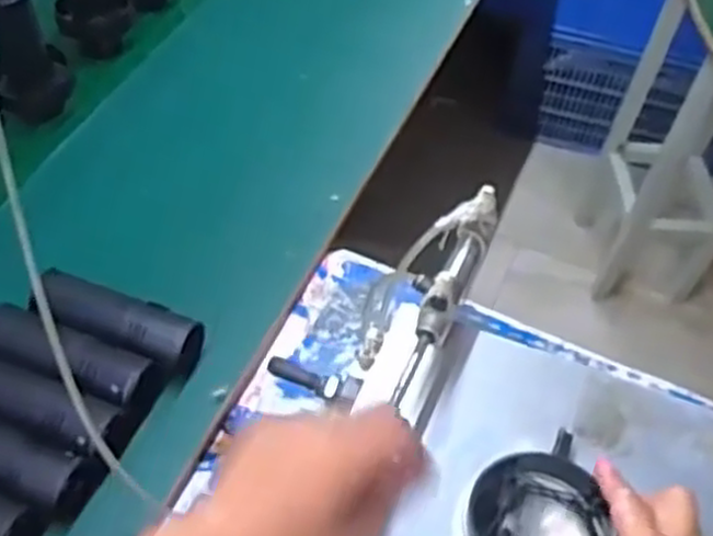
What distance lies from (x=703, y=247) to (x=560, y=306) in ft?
1.038

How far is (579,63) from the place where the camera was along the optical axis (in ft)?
6.672

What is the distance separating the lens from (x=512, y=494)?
1.817 ft

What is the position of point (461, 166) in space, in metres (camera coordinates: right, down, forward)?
(0.274, -0.261, 2.173)

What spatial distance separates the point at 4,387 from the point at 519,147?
1.738 metres

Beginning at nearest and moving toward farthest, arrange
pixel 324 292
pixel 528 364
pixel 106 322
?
pixel 528 364, pixel 106 322, pixel 324 292

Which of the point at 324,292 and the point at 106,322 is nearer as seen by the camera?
the point at 106,322

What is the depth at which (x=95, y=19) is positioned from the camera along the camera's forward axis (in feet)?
3.476

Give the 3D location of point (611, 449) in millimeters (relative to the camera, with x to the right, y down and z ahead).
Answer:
(184, 132, 577)

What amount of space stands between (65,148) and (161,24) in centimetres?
28.6

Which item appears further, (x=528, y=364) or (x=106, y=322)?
(x=106, y=322)

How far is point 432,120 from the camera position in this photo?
83.73 inches

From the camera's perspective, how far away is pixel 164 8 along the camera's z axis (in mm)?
1170

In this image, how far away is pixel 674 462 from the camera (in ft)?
1.875

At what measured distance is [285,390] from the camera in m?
0.777

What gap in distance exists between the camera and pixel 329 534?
418mm

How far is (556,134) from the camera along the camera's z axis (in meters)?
2.175

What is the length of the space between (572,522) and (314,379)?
270mm

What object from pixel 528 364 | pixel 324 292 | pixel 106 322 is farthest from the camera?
pixel 324 292

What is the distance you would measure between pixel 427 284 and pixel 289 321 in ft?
0.941

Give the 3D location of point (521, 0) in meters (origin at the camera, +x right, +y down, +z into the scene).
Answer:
(0.375, -0.601, 1.934)

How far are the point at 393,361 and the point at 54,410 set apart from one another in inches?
11.71
